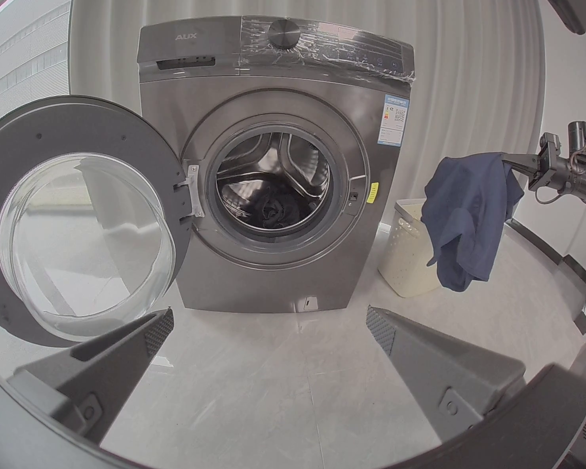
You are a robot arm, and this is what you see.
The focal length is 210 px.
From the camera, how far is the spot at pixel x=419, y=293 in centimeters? ~85.3 cm
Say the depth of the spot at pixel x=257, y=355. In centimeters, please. ~59.7 cm
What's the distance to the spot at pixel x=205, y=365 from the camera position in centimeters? ~53.6 cm
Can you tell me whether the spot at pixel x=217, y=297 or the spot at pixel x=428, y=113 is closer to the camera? the spot at pixel x=217, y=297
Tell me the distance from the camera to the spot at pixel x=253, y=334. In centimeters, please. ~65.4 cm
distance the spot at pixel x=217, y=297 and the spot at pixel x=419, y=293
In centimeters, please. ~84.4 cm
